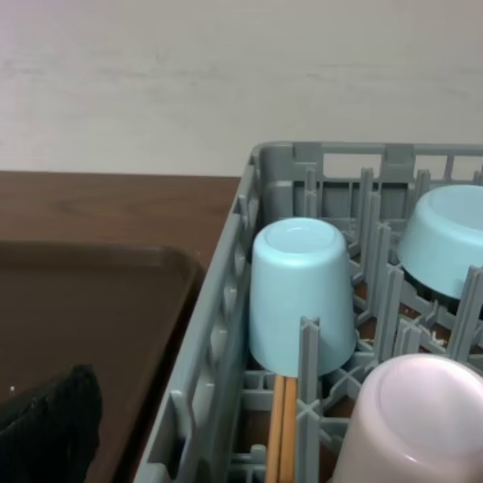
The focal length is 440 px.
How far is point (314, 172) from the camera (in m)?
0.449
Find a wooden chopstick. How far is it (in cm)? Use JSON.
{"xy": [277, 411], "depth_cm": 26.2}
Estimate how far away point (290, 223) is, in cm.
27.8
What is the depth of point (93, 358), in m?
0.319
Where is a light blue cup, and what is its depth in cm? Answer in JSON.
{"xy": [301, 279], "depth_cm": 25.0}
